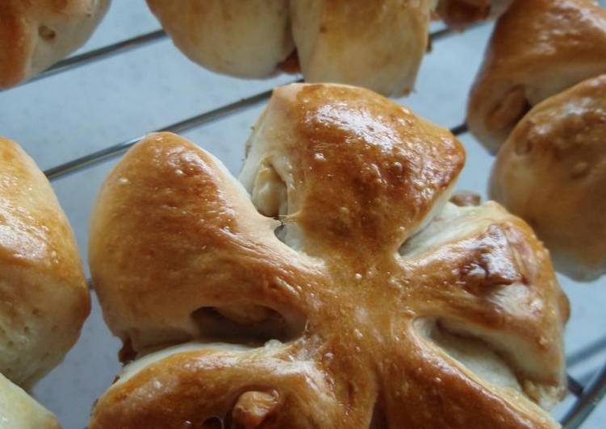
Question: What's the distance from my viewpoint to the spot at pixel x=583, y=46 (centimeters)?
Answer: 27.8 centimeters

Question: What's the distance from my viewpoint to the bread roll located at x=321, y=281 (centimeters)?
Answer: 22.8 centimeters

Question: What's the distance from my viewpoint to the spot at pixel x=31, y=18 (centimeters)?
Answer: 25.2 centimeters

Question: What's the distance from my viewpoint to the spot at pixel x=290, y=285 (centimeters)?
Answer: 22.6 centimeters

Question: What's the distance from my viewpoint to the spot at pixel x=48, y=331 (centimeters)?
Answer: 23.1 centimeters

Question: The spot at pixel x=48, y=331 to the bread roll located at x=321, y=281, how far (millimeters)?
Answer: 52 millimeters

